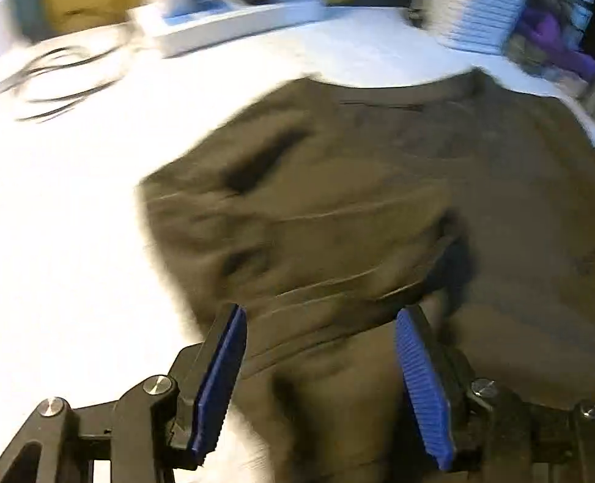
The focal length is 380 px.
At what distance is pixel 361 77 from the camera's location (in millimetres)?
310

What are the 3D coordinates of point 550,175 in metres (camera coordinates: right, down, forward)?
(0.228, -0.058, 0.281)

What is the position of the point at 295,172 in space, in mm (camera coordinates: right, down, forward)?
(-1, -43, 229)

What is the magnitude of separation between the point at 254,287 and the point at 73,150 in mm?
162

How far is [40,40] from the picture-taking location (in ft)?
0.906

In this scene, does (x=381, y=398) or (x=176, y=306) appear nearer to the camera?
(x=381, y=398)

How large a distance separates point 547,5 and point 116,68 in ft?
1.813

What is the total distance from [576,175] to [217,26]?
35.9 cm

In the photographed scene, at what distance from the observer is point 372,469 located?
139 millimetres

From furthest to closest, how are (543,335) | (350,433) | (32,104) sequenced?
(32,104)
(543,335)
(350,433)

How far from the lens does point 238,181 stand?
0.718 ft

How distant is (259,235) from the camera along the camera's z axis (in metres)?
0.196

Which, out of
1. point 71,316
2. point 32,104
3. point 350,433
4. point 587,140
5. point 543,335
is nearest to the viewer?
point 350,433

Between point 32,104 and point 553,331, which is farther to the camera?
point 32,104

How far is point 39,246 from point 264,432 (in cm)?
15.9

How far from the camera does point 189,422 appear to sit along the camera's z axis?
0.228 ft

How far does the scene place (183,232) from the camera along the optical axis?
17.5 centimetres

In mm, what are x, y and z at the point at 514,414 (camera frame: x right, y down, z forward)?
(44, 37, 63)

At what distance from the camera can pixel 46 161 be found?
0.209 metres

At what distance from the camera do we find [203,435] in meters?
0.069

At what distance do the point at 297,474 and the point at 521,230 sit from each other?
0.223m

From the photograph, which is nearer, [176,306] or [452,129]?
[176,306]

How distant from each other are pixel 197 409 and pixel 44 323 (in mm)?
142
